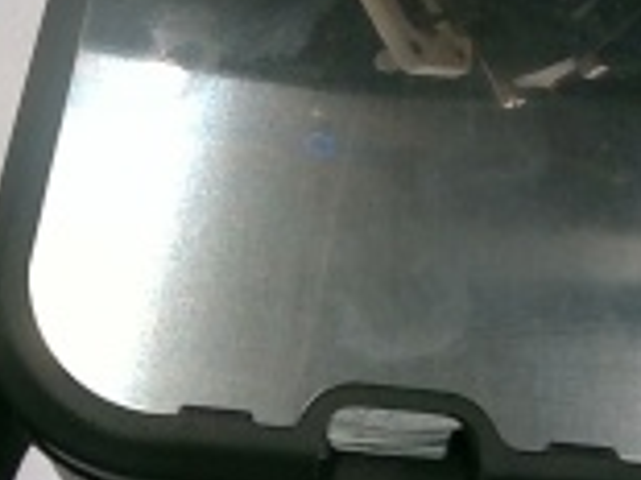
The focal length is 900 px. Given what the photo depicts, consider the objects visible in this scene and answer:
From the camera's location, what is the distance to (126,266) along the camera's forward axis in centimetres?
7.1

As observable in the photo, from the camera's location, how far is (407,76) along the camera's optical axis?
8.3cm

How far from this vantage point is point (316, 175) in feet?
0.254

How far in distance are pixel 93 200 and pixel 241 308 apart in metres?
0.016

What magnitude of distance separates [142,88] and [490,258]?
3.3cm

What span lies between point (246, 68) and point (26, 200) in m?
0.023

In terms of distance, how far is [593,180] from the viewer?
3.19 inches

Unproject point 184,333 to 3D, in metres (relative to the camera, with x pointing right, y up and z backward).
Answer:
(-0.011, -0.007, -0.069)

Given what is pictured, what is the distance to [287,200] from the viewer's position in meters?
0.076

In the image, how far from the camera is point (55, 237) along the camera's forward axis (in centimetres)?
7.2

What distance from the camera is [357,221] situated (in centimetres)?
7.6

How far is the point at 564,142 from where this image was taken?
82 mm

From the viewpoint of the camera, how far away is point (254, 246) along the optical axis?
0.241 feet

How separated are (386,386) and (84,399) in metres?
0.023

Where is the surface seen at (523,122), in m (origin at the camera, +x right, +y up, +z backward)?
(0.018, 0.011, -0.083)

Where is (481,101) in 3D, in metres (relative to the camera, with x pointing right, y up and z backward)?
(0.015, 0.013, -0.083)
